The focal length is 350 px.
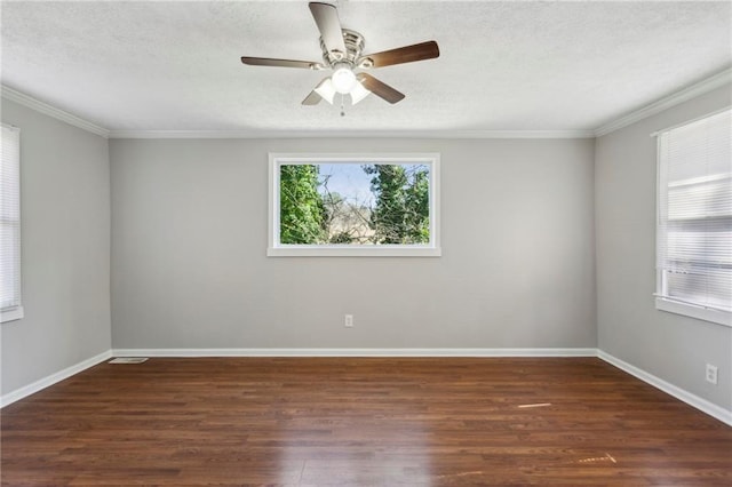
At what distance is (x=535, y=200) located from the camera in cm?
378

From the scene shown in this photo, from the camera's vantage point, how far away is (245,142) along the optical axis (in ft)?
12.5

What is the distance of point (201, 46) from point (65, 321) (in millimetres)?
2867

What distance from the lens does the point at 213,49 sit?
212 cm

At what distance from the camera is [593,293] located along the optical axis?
3789 mm

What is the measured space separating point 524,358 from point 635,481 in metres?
1.90

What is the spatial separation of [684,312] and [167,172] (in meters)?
4.93

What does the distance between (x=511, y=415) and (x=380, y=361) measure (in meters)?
1.44

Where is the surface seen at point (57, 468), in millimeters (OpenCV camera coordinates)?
(-1718, 1253, 1948)

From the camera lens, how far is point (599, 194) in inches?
145

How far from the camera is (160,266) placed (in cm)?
378

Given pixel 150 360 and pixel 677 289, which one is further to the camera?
pixel 150 360

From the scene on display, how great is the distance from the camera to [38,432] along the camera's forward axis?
2.29 metres

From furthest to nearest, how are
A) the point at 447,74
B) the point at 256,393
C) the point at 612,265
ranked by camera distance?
the point at 612,265 → the point at 256,393 → the point at 447,74

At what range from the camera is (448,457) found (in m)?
2.03

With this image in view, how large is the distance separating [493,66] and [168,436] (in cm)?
322

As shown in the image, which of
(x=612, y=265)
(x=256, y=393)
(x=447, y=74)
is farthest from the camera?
(x=612, y=265)

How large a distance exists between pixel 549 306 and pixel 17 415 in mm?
4698

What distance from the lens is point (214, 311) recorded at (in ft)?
12.4

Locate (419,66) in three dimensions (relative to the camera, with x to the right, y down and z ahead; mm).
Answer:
(354, -1175, 2324)

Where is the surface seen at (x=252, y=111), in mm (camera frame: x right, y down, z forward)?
(-1020, -1184, 3133)

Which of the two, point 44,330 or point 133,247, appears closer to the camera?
point 44,330

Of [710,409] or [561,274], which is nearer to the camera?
[710,409]
